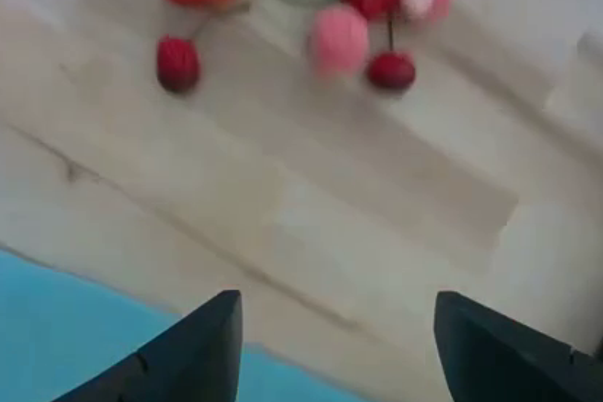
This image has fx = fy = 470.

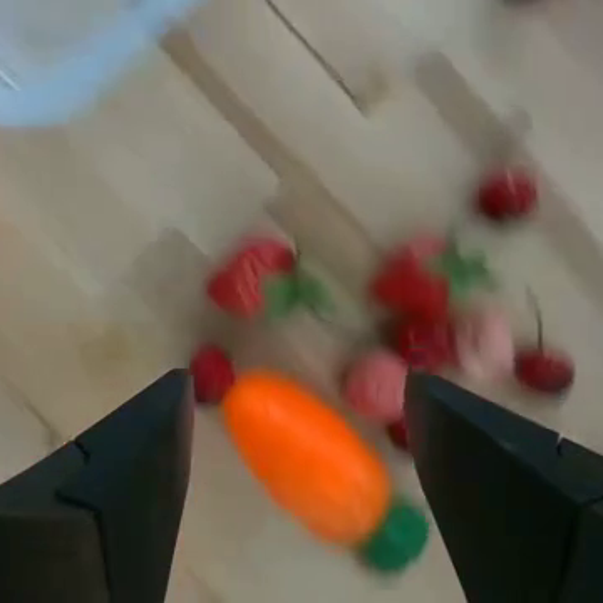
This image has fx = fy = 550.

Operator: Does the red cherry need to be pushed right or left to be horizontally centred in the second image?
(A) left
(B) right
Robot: A
